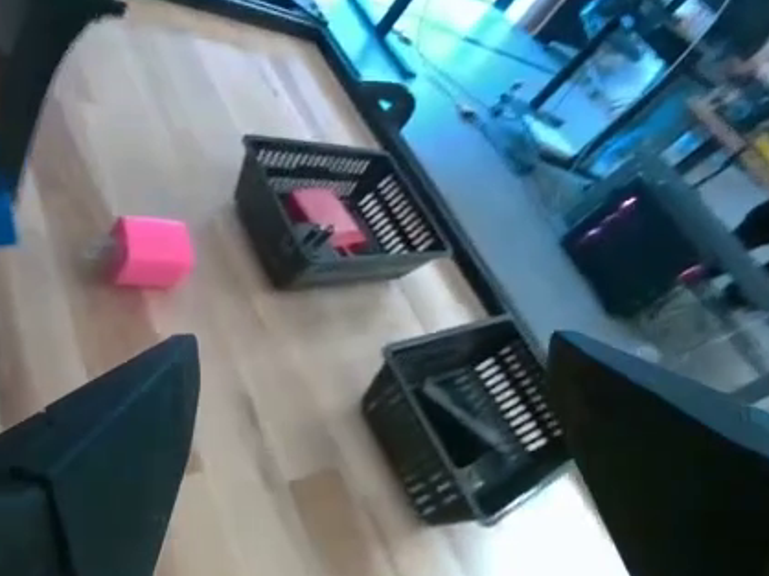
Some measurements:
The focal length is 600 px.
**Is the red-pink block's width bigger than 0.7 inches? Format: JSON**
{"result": true}

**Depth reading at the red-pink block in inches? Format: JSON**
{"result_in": 13.3}

